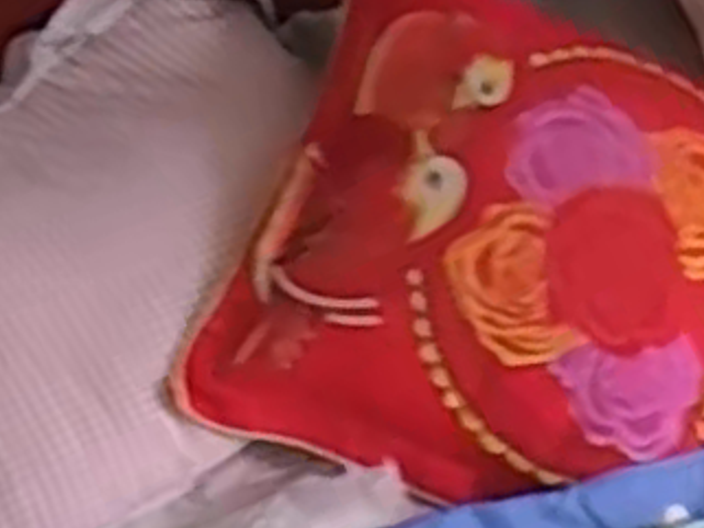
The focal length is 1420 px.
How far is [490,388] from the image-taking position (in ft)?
3.641

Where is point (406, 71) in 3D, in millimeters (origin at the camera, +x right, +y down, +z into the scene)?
(42, -150, 1128)

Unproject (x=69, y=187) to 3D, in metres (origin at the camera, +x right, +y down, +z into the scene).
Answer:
(-0.227, -0.062, 1.131)

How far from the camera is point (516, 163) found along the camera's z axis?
1.119 meters

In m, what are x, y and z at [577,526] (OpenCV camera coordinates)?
(0.169, 0.199, 1.104)

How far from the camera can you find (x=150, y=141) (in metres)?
1.170

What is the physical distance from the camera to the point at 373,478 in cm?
107.8

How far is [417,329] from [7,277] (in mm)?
317

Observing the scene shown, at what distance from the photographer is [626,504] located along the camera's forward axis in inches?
44.18

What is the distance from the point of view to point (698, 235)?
47.32 inches

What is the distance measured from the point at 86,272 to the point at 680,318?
19.00 inches

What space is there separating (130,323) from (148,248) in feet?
0.221

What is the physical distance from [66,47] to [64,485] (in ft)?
1.315

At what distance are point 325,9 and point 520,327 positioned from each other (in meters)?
0.414

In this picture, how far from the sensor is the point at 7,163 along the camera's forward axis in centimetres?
113.2

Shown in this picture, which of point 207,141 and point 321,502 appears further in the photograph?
point 207,141

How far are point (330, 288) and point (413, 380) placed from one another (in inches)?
3.75

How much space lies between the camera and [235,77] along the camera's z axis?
1.213 meters

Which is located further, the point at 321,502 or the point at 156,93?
the point at 156,93

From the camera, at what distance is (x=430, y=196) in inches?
43.37
